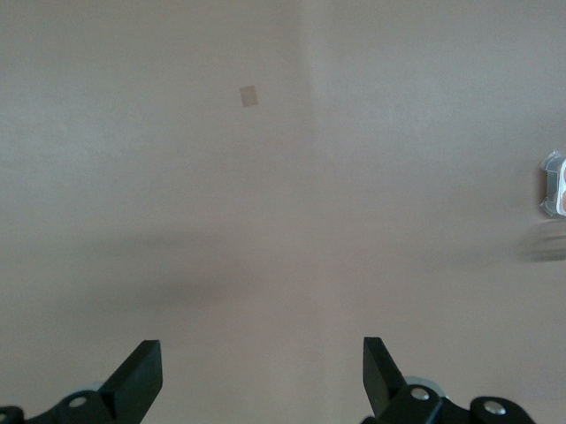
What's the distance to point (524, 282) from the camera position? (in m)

0.587

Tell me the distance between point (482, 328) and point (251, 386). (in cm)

42.1

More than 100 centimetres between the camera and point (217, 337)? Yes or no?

no

